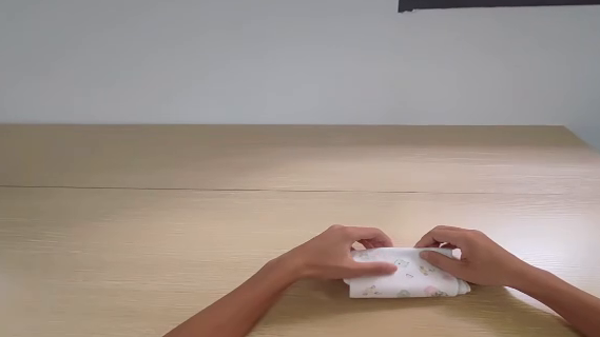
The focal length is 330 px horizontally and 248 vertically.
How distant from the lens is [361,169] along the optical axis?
2.200 ft

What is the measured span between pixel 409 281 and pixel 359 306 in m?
0.070

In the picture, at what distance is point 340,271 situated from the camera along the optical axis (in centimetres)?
33.8

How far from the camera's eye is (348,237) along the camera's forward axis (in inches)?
14.12

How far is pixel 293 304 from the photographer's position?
35.2cm

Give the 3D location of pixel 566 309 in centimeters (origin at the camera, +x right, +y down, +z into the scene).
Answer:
(26.9, 18.1, 27.1)

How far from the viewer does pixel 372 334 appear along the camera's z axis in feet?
0.986

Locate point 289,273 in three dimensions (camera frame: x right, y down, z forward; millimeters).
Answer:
(-13, 146, 332)

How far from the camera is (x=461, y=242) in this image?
0.344m

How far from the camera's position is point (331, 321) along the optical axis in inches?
12.70

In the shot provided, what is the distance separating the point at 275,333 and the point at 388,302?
0.135 meters

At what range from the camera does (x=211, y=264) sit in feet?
1.475

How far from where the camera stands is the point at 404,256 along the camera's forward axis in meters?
0.380

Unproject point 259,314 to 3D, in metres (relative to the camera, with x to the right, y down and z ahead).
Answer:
(-0.044, 0.197, 0.310)
